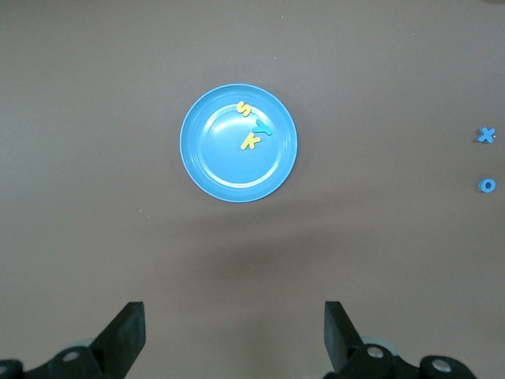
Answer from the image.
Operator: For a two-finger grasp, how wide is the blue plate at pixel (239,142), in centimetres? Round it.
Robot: 20 cm or so.
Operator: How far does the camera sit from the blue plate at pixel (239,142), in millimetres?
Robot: I'd estimate 528 mm.
